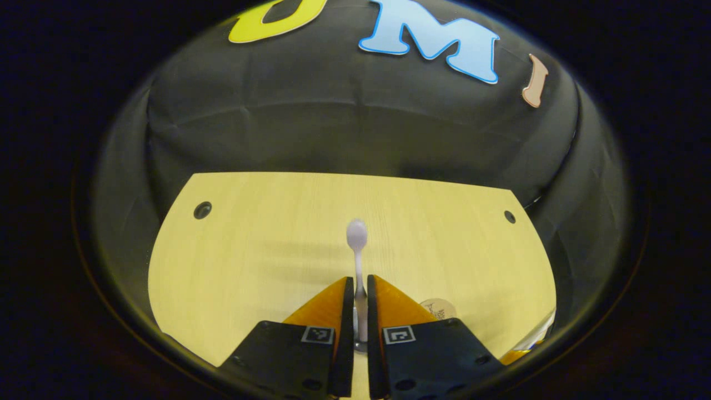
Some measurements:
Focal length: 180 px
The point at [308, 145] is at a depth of 45 centimeters.
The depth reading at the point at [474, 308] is 22 centimeters.
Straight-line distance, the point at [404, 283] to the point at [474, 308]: 17 centimeters.
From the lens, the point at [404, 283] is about 26 centimeters away.
